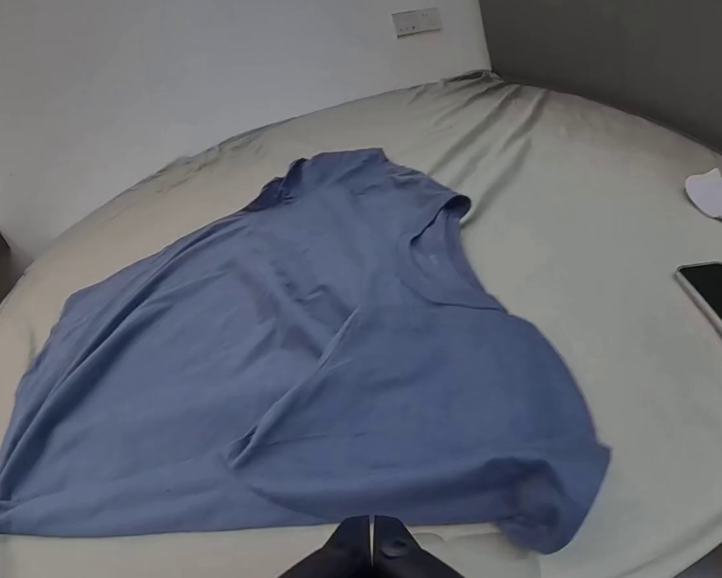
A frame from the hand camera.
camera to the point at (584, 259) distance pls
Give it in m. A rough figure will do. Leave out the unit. 0.31
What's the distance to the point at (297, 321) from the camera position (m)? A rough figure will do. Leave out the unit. 0.31
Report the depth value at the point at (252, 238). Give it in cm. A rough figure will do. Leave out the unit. 51
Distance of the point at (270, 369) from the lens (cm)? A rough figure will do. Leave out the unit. 28
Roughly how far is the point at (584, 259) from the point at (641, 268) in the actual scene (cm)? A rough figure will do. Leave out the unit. 6
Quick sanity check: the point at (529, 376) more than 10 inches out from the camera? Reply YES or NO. NO.
